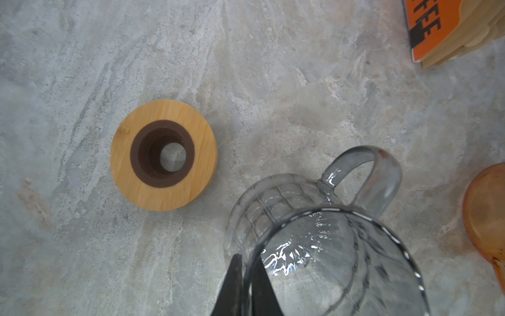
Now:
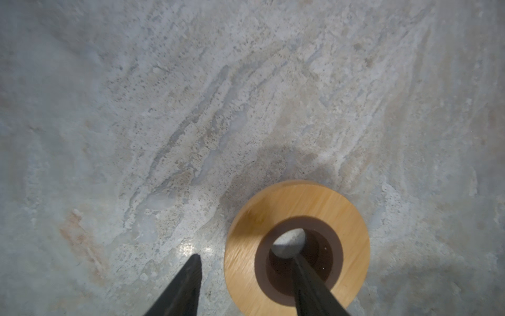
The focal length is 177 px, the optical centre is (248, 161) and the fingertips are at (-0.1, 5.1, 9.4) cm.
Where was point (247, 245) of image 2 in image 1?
[123, 151]
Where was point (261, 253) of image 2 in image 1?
[133, 153]
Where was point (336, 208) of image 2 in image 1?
[177, 109]
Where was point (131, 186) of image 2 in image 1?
[60, 151]
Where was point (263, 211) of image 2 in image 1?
[128, 125]
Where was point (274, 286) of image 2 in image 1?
[149, 175]
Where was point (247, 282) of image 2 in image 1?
[129, 177]
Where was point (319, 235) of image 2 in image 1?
[173, 132]
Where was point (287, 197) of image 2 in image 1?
[141, 112]
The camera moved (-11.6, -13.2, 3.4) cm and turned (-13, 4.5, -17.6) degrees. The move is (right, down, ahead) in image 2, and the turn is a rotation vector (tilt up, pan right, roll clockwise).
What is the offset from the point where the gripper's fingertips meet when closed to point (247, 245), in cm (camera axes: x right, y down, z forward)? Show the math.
Same point in image 1: (123, 151)
Lens distortion: small
Without the rotation = (123, 151) rotated by (13, -4.5, 17.6) degrees = (108, 62)
Disparity in y = 62 - 245 = -183 px
Pixels from centre = 62 - 161 = -99 px
Depth = (focal length · move down - pixels from centre · move ahead) / disparity = (177 · (-13.2) - (-99) · 3.4) / (-183) = (-2336.4 - (-336.6)) / (-183) = -1999.8 / (-183) = 10.9 cm
Right of the camera ≈ -0.1 cm
Down from the camera ≈ 4.8 cm
From the fingertips = (right, down, depth) - fingertips = (-0.1, 4.8, 10.9) - (-0.1, 5.1, 9.4) = (0.0, -0.3, 1.5) cm
Between the fingers? maybe
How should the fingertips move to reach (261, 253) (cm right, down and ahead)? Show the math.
Same point in image 1: (133, 153)
Lens distortion: small
Without the rotation = (133, 153) rotated by (13, -4.5, 17.6) degrees = (120, 69)
Disparity in y = 69 - 253 = -184 px
Pixels from centre = 69 - 161 = -92 px
Depth = (focal length · move down - pixels from centre · move ahead) / disparity = (177 · (-13.2) - (-92) · 3.4) / (-184) = (-2336.4 - (-312.8)) / (-184) = -2023.6 / (-184) = 11.0 cm
Right of the camera ≈ 0.8 cm
Down from the camera ≈ 5.3 cm
From the fingertips = (right, down, depth) - fingertips = (0.8, 5.3, 11.0) - (-0.1, 5.1, 9.4) = (0.9, 0.2, 1.6) cm
Between the fingers? maybe
